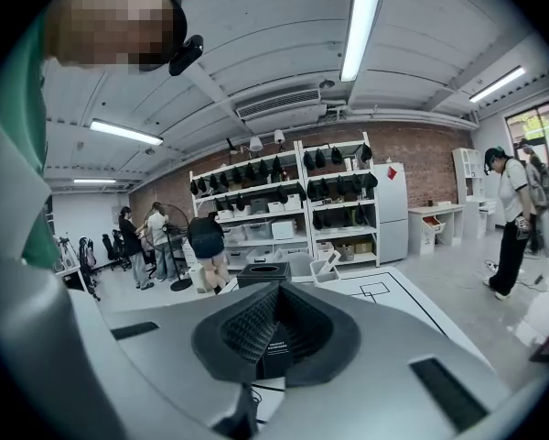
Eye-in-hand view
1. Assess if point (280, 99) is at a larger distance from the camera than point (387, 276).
yes
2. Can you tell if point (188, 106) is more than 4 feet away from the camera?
yes
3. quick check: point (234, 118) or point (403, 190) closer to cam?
point (403, 190)
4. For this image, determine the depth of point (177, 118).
6.2 feet
